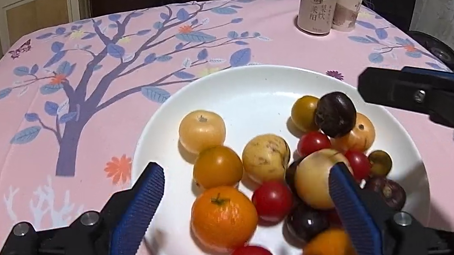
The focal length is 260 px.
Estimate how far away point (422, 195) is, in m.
0.18
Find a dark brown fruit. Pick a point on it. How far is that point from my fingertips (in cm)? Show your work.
Where the fingertips would meet: pixel (245, 167), depth ≈ 13.1 cm
Dark brown fruit: pixel (335, 112), depth ≈ 21.3 cm
Ahead = object depth − fingertip depth = 21.3 − 13.1 = 8.2 cm
Right of the fingertips ≈ 7.7 cm
Down from the fingertips ≈ -2.4 cm
Straight-line distance = √(ahead² + right² + down²) = √(8.2² + 7.7² + (-2.4)²) = 11.5 cm
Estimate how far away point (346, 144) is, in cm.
22.8
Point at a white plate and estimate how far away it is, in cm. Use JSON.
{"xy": [253, 98], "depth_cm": 28.9}
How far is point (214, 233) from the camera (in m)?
0.15
